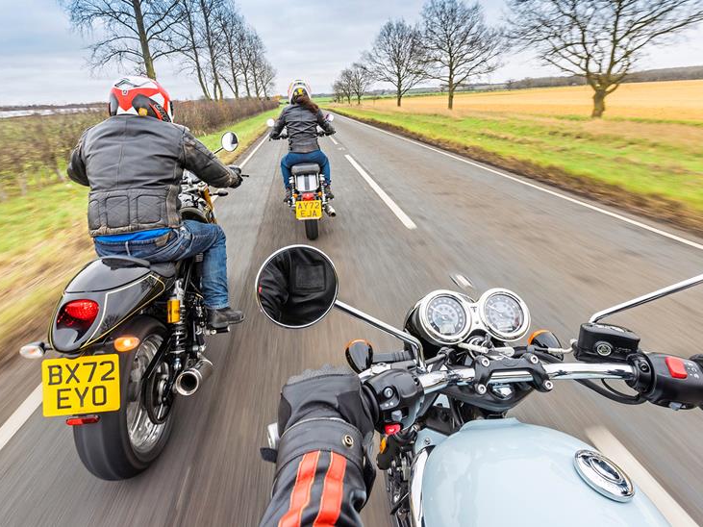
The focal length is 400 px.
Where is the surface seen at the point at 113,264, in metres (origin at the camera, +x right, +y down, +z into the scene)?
(-1.25, 0.01, 2.11)

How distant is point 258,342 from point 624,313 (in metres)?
3.55

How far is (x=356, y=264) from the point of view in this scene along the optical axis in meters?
5.09

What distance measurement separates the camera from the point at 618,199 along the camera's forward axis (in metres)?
7.74

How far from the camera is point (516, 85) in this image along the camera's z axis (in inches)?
2864

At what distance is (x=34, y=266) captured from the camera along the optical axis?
538 centimetres

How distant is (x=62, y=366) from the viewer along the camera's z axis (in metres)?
1.90

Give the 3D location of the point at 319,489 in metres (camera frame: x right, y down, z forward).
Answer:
(-0.06, 0.45, 0.78)

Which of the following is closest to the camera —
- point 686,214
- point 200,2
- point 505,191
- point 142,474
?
point 142,474

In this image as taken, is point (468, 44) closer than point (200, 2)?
No

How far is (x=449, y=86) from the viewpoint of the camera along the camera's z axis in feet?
118

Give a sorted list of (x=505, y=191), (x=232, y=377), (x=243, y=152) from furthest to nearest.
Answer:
(x=243, y=152)
(x=505, y=191)
(x=232, y=377)

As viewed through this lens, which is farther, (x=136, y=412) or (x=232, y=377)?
(x=232, y=377)

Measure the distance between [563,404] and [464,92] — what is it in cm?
8492

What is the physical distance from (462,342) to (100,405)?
1.68 m

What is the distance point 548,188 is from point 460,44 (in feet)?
106

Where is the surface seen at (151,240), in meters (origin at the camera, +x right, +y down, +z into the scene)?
(-1.27, -0.14, 2.54)

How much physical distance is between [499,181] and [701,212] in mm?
4034

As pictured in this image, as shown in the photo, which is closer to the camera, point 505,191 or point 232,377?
point 232,377

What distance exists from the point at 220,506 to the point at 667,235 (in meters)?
6.68

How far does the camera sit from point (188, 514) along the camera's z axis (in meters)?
2.02

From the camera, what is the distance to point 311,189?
603cm

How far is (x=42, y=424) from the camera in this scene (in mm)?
2655
